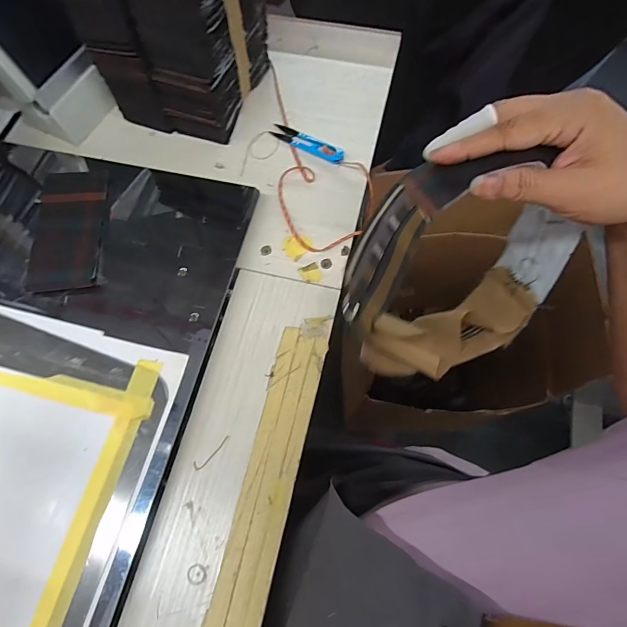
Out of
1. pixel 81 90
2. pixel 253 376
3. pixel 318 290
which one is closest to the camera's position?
pixel 253 376

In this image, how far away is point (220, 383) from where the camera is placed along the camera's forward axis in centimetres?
36.5

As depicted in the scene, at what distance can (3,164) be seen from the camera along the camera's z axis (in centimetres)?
43.6

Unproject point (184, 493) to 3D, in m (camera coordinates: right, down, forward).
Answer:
(-0.116, 0.162, 0.322)

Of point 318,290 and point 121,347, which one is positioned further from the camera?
point 318,290

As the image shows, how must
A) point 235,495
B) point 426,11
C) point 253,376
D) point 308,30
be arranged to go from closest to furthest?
1. point 235,495
2. point 253,376
3. point 308,30
4. point 426,11

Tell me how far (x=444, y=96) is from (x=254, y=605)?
81.9cm

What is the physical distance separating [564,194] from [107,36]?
0.45 metres

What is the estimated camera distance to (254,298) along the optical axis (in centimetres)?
40.4

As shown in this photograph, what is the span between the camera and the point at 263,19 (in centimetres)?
47.4

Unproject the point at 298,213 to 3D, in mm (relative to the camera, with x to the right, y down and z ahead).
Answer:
(-20, -113, 453)

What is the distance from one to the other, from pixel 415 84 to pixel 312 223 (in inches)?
17.49

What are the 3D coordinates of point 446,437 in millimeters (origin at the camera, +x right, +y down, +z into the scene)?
(358, 342, 1031)

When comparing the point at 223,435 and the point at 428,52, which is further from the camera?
the point at 428,52

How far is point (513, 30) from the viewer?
657 mm

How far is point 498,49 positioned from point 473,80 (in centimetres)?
5.2

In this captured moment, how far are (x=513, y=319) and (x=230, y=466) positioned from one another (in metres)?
0.29

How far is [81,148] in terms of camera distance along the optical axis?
47.1 centimetres

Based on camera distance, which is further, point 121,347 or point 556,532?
point 121,347

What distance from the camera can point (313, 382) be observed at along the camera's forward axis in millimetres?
369

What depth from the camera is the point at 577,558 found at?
18.6cm

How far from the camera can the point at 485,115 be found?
274 millimetres
